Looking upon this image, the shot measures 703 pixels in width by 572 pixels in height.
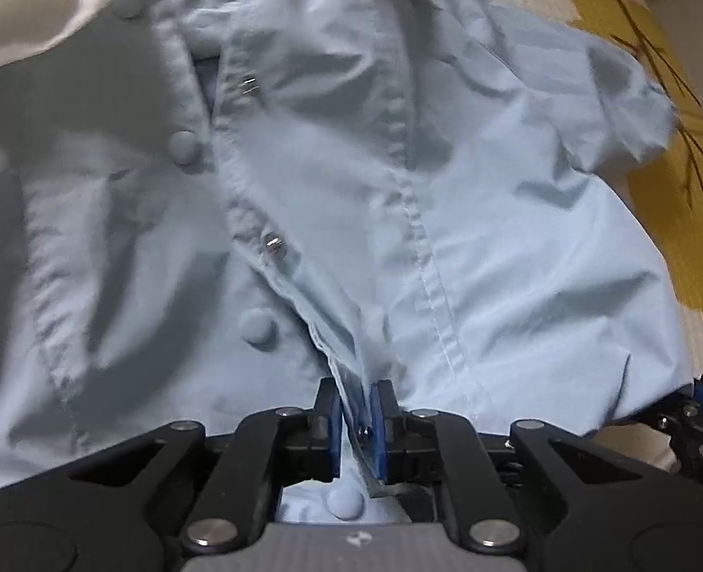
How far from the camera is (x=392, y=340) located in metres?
0.205

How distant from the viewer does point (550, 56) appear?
0.967 feet

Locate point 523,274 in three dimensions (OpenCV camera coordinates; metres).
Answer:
(0.080, -0.005, 0.214)

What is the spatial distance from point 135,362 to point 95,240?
48 mm

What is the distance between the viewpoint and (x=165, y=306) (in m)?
0.174

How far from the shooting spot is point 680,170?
39.1cm

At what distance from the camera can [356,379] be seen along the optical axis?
0.177 metres

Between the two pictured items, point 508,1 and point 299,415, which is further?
point 508,1

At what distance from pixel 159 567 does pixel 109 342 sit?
0.124 metres

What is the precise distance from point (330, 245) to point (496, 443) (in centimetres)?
12.7

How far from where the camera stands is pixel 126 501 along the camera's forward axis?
0.216ft

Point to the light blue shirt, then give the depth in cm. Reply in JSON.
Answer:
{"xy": [484, 218], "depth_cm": 22.9}

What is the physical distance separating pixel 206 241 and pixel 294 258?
0.037m

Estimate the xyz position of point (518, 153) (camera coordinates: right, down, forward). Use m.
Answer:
(0.089, -0.070, 0.239)

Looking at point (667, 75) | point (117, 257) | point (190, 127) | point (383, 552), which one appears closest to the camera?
point (383, 552)

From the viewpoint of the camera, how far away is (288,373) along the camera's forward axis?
192 millimetres

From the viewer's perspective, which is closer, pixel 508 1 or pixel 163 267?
pixel 163 267

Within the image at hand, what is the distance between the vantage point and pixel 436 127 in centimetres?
23.9
